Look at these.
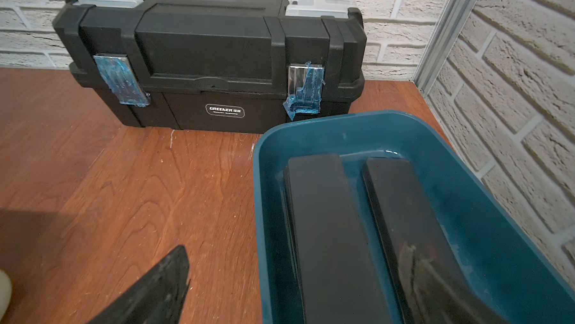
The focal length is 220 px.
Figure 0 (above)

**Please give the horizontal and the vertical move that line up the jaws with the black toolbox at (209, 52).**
10.7 cm left; 5.5 cm up

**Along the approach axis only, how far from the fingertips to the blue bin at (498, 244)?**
9.5 cm

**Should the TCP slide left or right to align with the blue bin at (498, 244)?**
right

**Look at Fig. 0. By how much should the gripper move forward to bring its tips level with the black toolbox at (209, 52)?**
21.0 cm

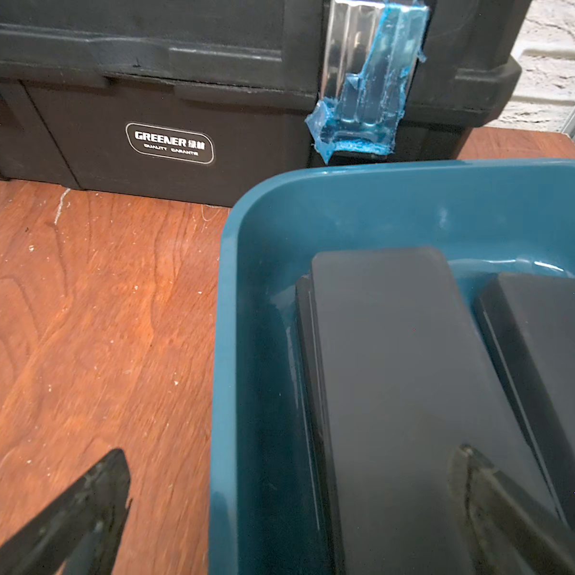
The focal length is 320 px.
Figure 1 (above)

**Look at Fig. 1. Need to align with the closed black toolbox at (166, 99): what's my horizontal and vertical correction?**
7.4 cm left; 9.3 cm up

